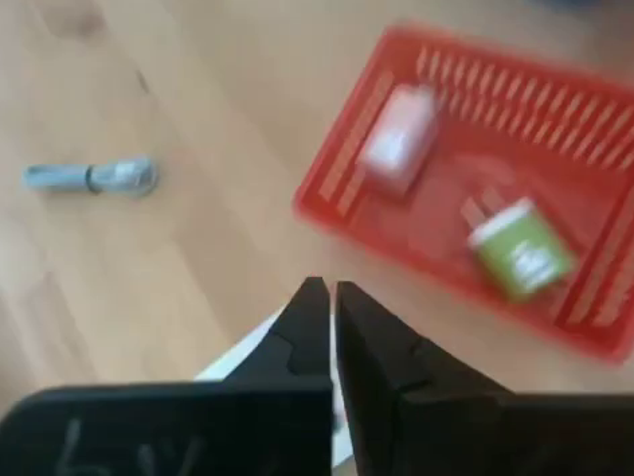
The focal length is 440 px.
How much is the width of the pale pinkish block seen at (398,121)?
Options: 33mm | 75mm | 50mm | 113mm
33mm
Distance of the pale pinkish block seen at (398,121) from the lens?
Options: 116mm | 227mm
227mm
